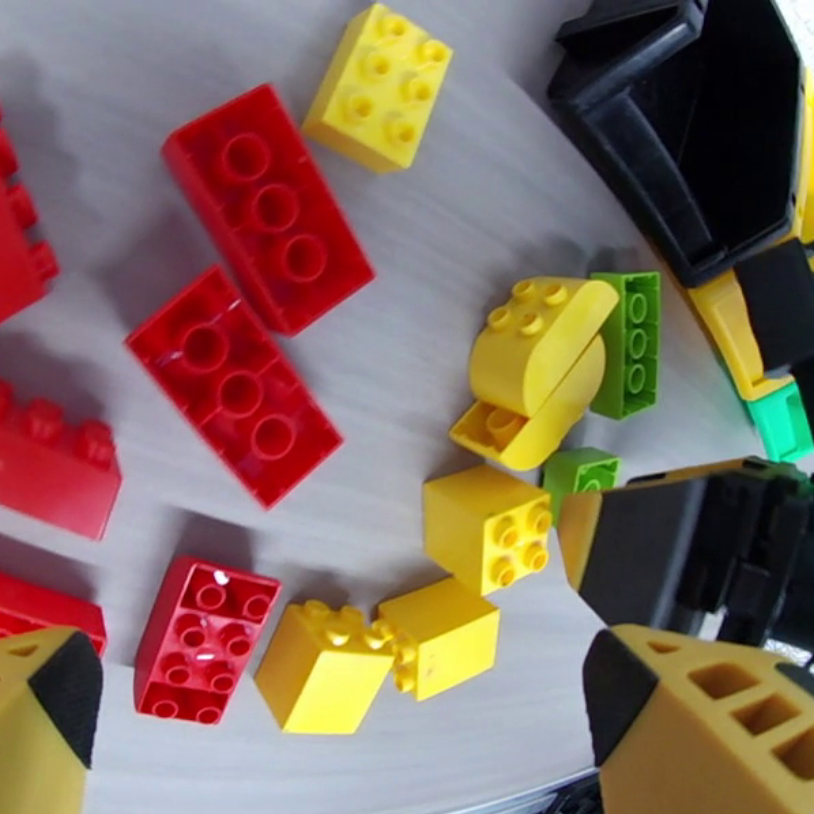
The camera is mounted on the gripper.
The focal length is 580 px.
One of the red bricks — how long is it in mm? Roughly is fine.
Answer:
63
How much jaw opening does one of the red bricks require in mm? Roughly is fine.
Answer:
31
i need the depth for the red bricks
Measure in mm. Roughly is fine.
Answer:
157
